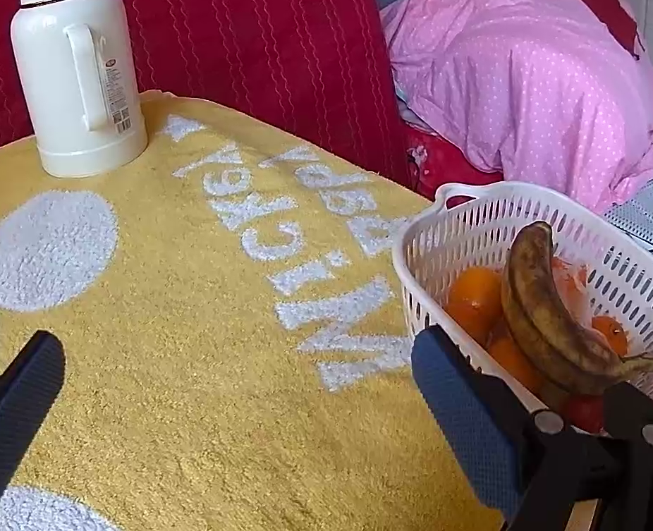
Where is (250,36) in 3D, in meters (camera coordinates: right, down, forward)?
(-0.152, -0.502, 0.848)

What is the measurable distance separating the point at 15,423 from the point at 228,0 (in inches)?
37.46

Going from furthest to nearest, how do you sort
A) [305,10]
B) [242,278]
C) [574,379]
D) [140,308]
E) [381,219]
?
[305,10] > [381,219] > [242,278] > [140,308] > [574,379]

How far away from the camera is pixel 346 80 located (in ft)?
3.403

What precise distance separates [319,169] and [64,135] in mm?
253

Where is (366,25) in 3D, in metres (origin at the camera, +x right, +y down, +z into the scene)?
(0.131, -0.631, 1.034)

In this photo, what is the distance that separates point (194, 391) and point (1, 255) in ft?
0.686

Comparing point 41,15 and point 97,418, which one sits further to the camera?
point 41,15

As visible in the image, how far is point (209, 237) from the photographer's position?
12.49 inches

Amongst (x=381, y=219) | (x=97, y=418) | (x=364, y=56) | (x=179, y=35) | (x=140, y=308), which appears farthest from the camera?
(x=364, y=56)

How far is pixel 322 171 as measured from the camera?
1.339ft

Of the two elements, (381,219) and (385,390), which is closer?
(385,390)

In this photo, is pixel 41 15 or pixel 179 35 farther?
pixel 179 35

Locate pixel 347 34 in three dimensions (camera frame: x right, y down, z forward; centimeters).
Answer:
(7.4, -58.4, 100.1)

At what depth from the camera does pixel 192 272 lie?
0.288 m

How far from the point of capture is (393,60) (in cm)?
123.8

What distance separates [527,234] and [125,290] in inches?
10.01

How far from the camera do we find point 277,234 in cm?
32.0

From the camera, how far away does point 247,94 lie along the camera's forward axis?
884 millimetres

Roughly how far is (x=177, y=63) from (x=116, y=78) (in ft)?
1.610

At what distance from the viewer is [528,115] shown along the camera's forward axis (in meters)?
0.933

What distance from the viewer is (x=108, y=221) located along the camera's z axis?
31.8cm

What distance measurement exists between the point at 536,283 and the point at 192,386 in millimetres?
185
